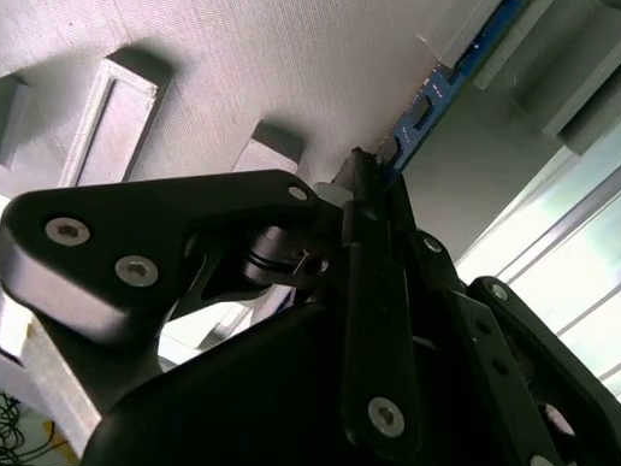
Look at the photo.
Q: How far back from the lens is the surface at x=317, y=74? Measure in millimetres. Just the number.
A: 146
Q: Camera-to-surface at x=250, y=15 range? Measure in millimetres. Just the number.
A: 138
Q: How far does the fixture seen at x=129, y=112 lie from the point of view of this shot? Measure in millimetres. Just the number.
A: 147
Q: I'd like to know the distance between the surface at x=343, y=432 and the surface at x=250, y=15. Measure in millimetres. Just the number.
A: 119
